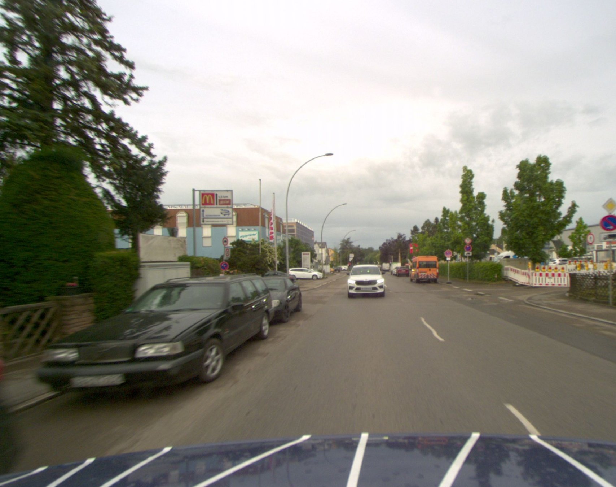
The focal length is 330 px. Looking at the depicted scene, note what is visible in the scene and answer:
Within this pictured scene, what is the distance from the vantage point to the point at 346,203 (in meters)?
44.2

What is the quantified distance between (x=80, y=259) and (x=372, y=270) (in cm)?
1368

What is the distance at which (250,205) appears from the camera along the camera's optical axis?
53.6m

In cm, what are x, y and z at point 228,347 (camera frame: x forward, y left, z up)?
(530, 118, -163)

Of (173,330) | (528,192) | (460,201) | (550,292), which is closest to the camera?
(173,330)

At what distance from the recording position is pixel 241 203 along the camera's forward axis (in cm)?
5421

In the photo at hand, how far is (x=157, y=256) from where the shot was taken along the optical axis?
1162 centimetres

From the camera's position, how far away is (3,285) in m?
7.65

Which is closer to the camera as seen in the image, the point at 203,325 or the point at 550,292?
the point at 203,325

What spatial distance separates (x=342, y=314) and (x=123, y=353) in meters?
8.06

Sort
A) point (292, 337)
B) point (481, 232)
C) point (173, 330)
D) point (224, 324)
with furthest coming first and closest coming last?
1. point (481, 232)
2. point (292, 337)
3. point (224, 324)
4. point (173, 330)

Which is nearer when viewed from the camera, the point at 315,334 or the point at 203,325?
the point at 203,325

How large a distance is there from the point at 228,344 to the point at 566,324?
345 inches

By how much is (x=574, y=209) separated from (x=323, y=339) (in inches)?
885

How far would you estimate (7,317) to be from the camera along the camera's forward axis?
21.5 ft

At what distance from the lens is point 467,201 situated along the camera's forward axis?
90.9 feet

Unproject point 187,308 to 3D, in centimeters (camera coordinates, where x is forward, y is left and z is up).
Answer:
(652, 215, -123)

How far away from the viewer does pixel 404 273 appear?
4872 centimetres

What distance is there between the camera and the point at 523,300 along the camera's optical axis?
13914mm

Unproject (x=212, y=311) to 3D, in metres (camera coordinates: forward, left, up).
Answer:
(6.45, 1.69, -1.29)

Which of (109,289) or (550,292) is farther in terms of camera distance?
(550,292)

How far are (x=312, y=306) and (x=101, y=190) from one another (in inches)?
326

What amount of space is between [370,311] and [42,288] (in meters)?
8.56
